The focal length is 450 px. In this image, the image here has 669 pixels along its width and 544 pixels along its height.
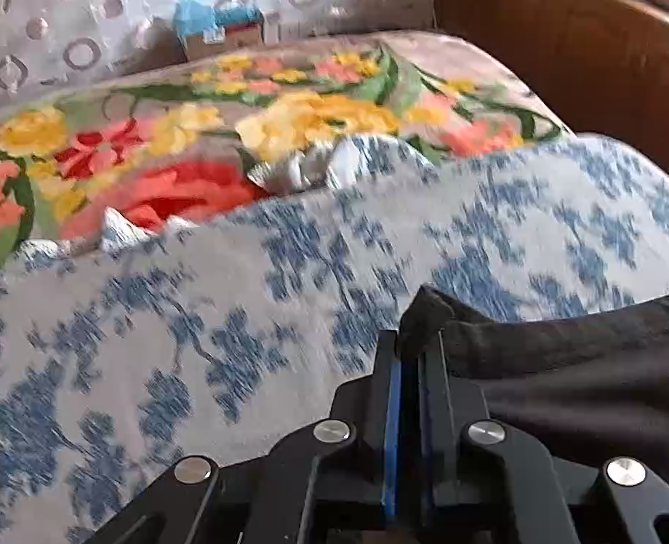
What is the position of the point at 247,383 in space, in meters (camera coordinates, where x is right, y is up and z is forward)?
(-0.037, -0.046, 0.181)

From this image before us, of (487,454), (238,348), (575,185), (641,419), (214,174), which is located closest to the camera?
(487,454)

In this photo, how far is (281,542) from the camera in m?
0.05

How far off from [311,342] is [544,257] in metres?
0.13

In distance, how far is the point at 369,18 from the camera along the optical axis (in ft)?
5.46

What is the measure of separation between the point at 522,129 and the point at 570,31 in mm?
724

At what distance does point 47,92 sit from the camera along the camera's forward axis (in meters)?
1.43

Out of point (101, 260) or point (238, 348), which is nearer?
point (238, 348)

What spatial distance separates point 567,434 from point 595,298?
0.10m

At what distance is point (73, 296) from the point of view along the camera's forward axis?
0.21m

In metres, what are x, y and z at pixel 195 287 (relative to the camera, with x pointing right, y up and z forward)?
(-0.069, -0.008, 0.215)

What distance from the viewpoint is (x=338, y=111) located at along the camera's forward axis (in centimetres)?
85.9

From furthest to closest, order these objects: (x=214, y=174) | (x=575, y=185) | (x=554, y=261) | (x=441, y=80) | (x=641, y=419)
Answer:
1. (x=441, y=80)
2. (x=214, y=174)
3. (x=575, y=185)
4. (x=554, y=261)
5. (x=641, y=419)

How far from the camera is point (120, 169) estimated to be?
725mm

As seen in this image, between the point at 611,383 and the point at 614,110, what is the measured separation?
135.0 centimetres

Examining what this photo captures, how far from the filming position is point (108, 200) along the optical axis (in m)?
0.67

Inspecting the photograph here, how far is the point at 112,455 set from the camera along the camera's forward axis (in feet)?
0.52

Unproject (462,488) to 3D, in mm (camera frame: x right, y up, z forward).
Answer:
(19, -36, 66)

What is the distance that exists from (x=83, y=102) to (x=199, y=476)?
1.10m

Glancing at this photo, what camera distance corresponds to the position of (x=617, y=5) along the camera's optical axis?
958mm

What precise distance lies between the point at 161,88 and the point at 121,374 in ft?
3.05

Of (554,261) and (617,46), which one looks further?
(617,46)

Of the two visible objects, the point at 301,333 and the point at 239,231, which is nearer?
the point at 301,333
